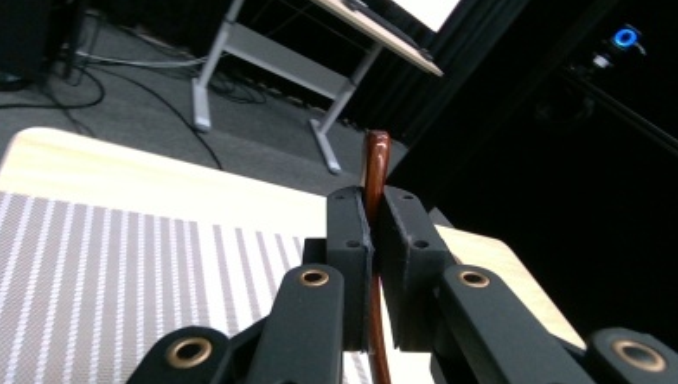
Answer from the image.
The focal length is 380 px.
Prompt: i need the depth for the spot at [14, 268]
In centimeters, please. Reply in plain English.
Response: It's 24 cm away.

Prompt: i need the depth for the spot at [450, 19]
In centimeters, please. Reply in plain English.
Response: It's 231 cm away.

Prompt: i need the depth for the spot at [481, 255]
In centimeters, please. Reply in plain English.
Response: It's 67 cm away.

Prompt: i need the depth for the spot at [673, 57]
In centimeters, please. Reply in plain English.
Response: It's 129 cm away.

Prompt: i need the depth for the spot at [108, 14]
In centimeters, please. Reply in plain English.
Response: It's 187 cm away.

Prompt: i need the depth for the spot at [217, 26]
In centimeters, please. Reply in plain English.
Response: It's 205 cm away.

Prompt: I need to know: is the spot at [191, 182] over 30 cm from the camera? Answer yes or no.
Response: yes

